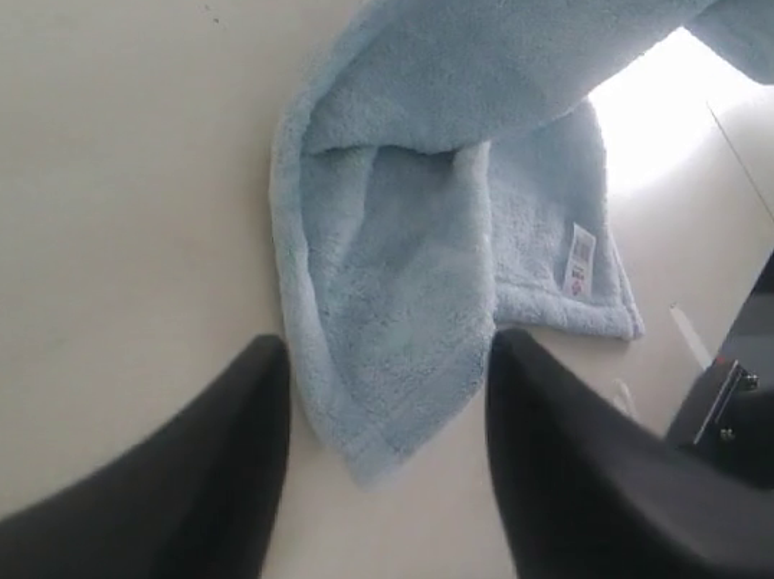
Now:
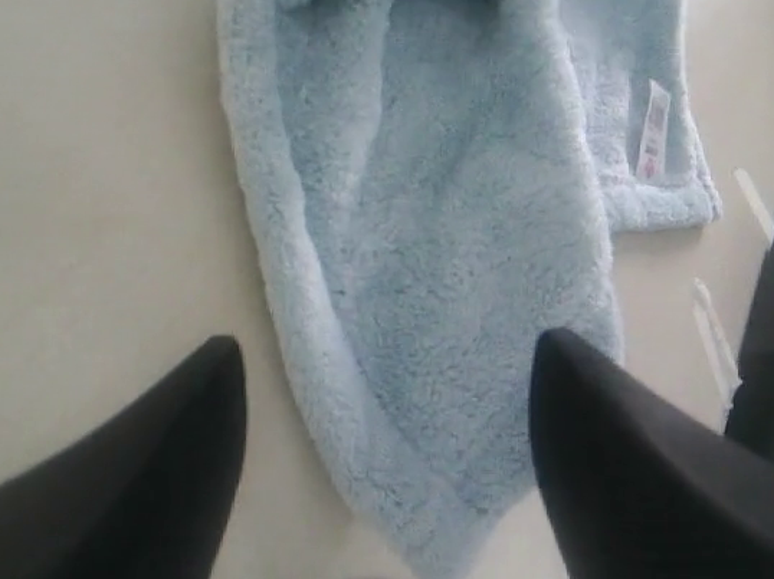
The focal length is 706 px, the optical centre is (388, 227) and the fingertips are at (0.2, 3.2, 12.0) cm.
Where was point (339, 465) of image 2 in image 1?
[311, 403]
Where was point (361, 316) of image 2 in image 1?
[337, 329]
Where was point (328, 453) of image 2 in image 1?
[306, 396]
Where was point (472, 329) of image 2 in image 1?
[404, 343]
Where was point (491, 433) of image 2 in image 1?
[407, 402]
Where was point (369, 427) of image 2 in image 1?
[332, 387]
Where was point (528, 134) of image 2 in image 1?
[455, 236]
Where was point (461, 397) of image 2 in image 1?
[391, 379]
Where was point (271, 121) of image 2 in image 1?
[293, 208]
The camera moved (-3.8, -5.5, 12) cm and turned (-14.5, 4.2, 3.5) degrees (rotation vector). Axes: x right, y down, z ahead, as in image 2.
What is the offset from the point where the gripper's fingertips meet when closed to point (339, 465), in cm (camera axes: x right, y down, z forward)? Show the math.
Match in image 1: (311, 403)
Lens distortion: small
With the camera's turn undone = (311, 403) rotated by (14.5, -4.2, -3.5) degrees = (266, 227)
Disparity in y = 227 - 465 = -238 px
Pixels from centre = 227 - 227 = 0 px
Depth = (focal length * move down - pixels from centre * move ahead) / disparity = (706 * (-5.5) - 0 * 12) / (-238) = (-3883 - 0) / (-238) = -3883 / (-238) = 16.3 cm
Right of the camera = (x - centre x) * depth / focal length = (339 - 388) * 16.3 / 706 = -1.1 cm
Down from the camera = (y - centre y) * depth / focal length = (465 - 227) * 16.3 / 706 = 5.5 cm
Offset = (right, down, depth) - fingertips = (-1.1, 5.5, 16.3) - (0.2, 3.2, 12.0) = (-1.3, 2.3, 4.3) cm
If I closed now, would that point be between the fingertips? no
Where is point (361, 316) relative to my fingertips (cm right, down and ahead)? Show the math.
Match in image 1: (337, 329)
Lens distortion: small
With the camera's turn undone = (337, 329) rotated by (14.5, -4.2, -3.5) degrees = (286, 154)
Disparity in y = 154 - 316 = -162 px
Pixels from centre = 154 - 227 = -73 px
Depth = (focal length * move down - pixels from centre * move ahead) / disparity = (706 * (-5.5) - (-73) * 12) / (-162) = (-3883 - (-876)) / (-162) = -3007 / (-162) = 18.6 cm
Right of the camera = (x - centre x) * depth / focal length = (361 - 388) * 18.6 / 706 = -0.7 cm
Down from the camera = (y - centre y) * depth / focal length = (316 - 227) * 18.6 / 706 = 2.3 cm
Offset = (right, down, depth) - fingertips = (-0.7, 2.3, 18.6) - (0.2, 3.2, 12.0) = (-0.9, -0.9, 6.6) cm
If I closed now, would that point be between the fingertips? no
